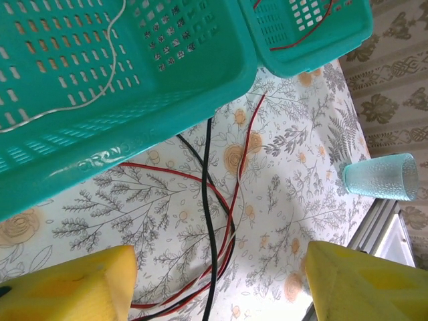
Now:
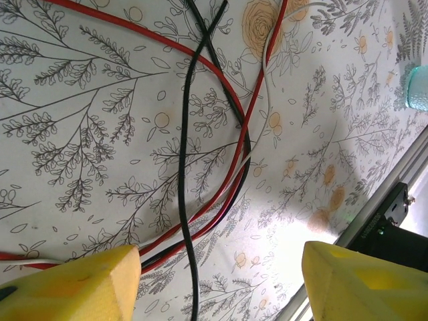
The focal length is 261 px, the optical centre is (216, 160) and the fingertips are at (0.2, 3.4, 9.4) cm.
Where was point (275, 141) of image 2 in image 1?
[251, 224]
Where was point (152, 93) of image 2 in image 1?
[178, 201]
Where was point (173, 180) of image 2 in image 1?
[189, 251]
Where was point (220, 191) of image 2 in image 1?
[218, 257]
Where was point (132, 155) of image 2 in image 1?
[167, 236]
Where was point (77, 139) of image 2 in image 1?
[141, 228]
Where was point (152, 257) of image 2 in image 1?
[177, 302]
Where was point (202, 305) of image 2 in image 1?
out of view
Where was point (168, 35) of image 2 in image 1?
[185, 171]
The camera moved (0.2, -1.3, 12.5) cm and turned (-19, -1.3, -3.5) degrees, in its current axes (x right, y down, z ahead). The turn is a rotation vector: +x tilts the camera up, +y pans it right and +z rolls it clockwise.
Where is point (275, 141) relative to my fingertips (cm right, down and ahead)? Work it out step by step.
Same point in image 1: (251, 224)
Lens distortion: small
Without the rotation = (251, 224) rotated by (19, 1.3, 3.5) degrees = (255, 138)
Disparity in x = 255 - 275 = -20 px
Pixels from centre = 255 - 216 = 39 px
Depth = (focal length * move right - pixels from centre * move ahead) / disparity = (261 * 0.2 - 39 * 12.5) / (-20) = (52.2 - 487.5) / (-20) = -435.3 / (-20) = 21.8 cm
Right of the camera = (x - centre x) * depth / focal length = (275 - 216) * 21.8 / 261 = 4.9 cm
Down from the camera = (y - centre y) * depth / focal length = (141 - 160) * 21.8 / 261 = -1.6 cm
Offset = (right, down, depth) - fingertips = (4.9, -1.6, 21.8) - (0.2, 3.4, 9.4) = (4.7, -5.0, 12.4) cm
Would closing now pinch that exact spot? no
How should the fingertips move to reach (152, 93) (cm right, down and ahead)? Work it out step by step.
Same point in image 1: (178, 201)
Lens distortion: small
Without the rotation = (178, 201) rotated by (19, 1.3, 3.5) degrees = (184, 111)
Disparity in x = 184 - 152 = 32 px
Pixels from centre = 184 - 216 = -32 px
Depth = (focal length * move right - pixels from centre * move ahead) / disparity = (261 * 0.2 - (-32) * 12.5) / 32 = (52.2 - (-400)) / 32 = 452.2 / 32 = 14.1 cm
Right of the camera = (x - centre x) * depth / focal length = (152 - 216) * 14.1 / 261 = -3.5 cm
Down from the camera = (y - centre y) * depth / focal length = (93 - 160) * 14.1 / 261 = -3.6 cm
Offset = (right, down, depth) - fingertips = (-3.5, -3.6, 14.1) - (0.2, 3.4, 9.4) = (-3.7, -7.0, 4.7) cm
Would closing now pinch that exact spot? no
